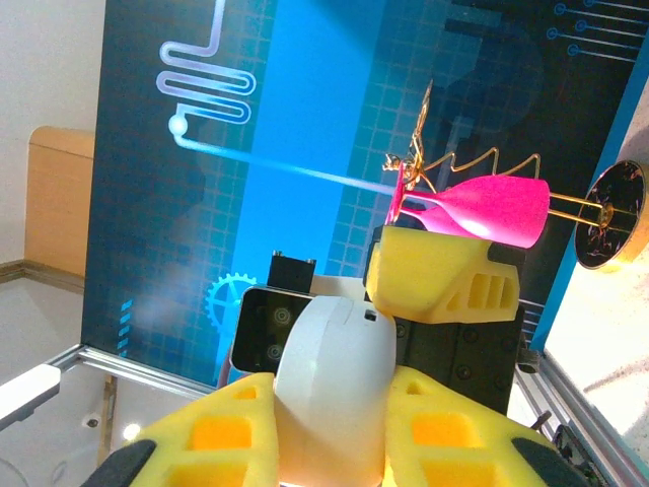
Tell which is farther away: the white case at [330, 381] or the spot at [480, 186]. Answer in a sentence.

Of the two, the white case at [330, 381] and the spot at [480, 186], the farther is the spot at [480, 186].

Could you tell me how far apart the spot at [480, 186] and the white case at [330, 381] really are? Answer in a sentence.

The real-world distance between the spot at [480, 186] and the white case at [330, 381] is approximately 17.3 inches.

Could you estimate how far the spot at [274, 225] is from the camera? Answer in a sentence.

Looking through the camera, the spot at [274, 225] is about 31.1 inches away.

